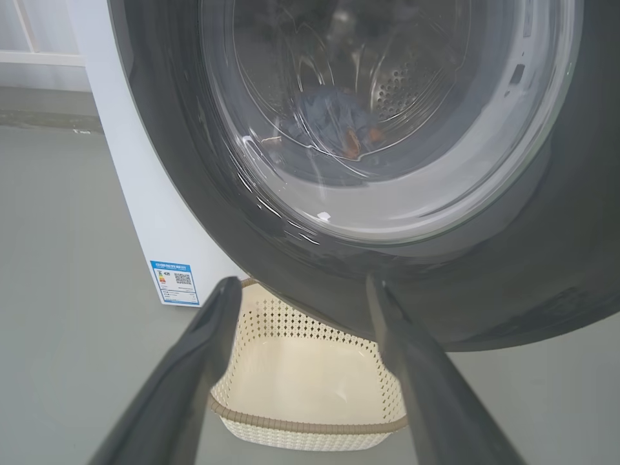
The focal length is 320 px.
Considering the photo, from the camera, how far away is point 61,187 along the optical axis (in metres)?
0.859

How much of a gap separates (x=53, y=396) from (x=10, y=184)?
2.347 ft

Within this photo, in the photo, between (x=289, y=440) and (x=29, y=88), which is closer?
(x=289, y=440)

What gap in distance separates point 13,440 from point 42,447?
0.141 feet

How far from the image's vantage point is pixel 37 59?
38.92 inches

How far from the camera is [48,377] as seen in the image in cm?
47.8

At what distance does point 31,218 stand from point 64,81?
0.589 metres

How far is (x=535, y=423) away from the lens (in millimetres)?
488

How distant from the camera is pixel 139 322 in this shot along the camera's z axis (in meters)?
0.573

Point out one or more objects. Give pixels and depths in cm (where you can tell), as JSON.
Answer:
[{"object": "basket", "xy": [300, 382], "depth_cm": 51.8}, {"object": "glass", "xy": [332, 122]}]

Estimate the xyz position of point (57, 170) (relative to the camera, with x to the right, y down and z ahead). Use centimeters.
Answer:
(-75.0, -18.5, 91.7)

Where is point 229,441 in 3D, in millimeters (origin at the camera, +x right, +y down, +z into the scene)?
(-111, 290, 438)

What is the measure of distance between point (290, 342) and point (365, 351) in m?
0.133

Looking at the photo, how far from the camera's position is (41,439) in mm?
411

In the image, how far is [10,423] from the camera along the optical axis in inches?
16.55

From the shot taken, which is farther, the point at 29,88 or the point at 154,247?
the point at 29,88

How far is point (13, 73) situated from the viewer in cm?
102.8

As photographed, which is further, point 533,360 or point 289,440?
point 533,360
